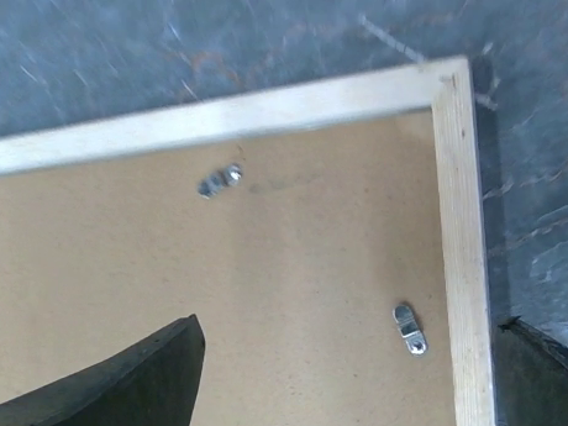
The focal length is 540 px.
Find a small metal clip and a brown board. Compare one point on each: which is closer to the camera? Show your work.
Small metal clip: at (410, 331), depth: about 23.3 cm
Brown board: at (43, 263), depth: about 28.6 cm
Compare the depths: 23.3 < 28.6
Closer to the camera: small metal clip
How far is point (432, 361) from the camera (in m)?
0.232
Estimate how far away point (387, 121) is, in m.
0.225
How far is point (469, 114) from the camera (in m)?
0.215
